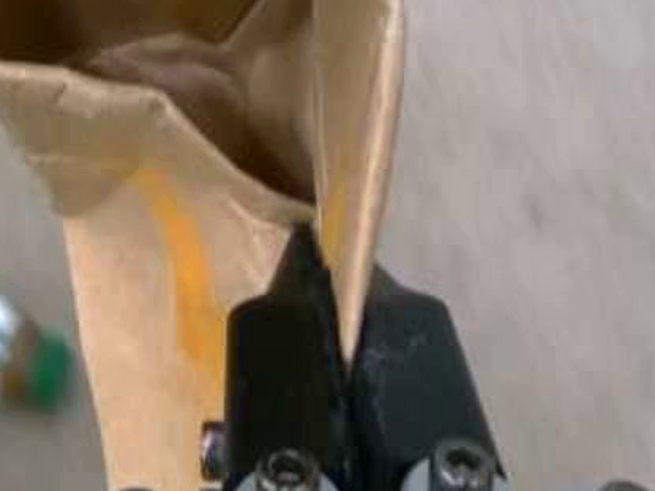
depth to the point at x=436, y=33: 31.3 in
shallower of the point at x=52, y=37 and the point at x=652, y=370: the point at x=52, y=37
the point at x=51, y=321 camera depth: 23.8 in
